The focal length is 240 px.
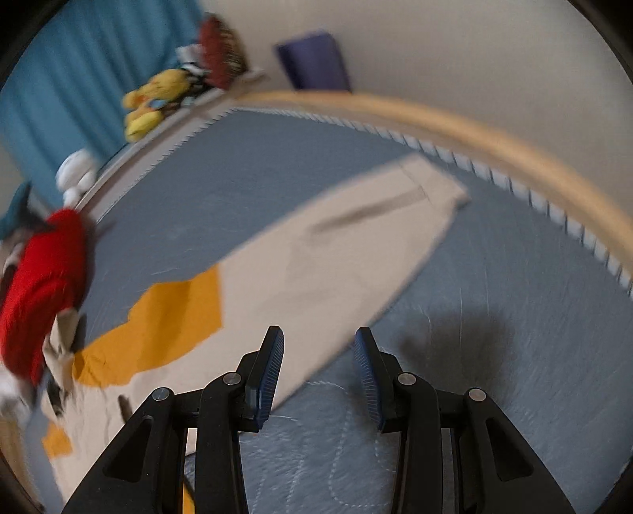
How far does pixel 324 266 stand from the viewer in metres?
0.243

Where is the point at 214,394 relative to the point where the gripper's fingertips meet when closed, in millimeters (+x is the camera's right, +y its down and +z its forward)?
(-33, 4, -65)

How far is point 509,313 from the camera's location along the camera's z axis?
0.171m

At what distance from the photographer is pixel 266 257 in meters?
0.275

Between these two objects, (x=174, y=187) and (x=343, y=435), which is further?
(x=174, y=187)

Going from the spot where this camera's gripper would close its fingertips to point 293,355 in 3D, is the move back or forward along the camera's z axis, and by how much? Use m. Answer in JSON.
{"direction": "forward", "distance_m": 0.073}

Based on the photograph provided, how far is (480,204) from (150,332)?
0.437 m

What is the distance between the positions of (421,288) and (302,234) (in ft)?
0.466

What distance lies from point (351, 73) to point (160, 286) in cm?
96.5

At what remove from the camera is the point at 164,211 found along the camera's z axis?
0.480 metres

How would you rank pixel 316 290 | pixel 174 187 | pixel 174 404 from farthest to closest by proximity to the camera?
pixel 174 187 > pixel 316 290 > pixel 174 404

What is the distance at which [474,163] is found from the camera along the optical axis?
28.4cm

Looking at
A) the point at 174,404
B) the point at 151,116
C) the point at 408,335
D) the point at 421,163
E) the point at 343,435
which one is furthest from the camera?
the point at 151,116

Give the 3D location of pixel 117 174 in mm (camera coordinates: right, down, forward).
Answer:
(-804, -377, 682)

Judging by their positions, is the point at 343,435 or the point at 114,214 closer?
the point at 343,435

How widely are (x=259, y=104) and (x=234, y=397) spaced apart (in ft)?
2.857

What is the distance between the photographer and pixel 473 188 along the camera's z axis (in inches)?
10.37

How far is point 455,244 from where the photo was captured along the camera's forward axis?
230 mm

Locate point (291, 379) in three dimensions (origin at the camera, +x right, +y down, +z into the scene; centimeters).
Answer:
(-2.1, 9.5, 19.1)

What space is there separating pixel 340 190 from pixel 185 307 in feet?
0.794

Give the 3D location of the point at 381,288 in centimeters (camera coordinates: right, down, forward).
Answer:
(6.0, 1.9, 21.8)

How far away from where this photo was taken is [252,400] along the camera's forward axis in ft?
0.214

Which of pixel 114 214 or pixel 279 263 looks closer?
pixel 279 263

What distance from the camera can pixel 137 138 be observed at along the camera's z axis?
0.661 m

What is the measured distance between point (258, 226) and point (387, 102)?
34.8cm

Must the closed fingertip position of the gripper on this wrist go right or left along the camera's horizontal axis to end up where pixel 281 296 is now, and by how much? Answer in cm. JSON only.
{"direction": "left", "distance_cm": 3.6}

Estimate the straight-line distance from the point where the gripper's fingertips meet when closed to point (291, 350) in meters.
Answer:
0.088
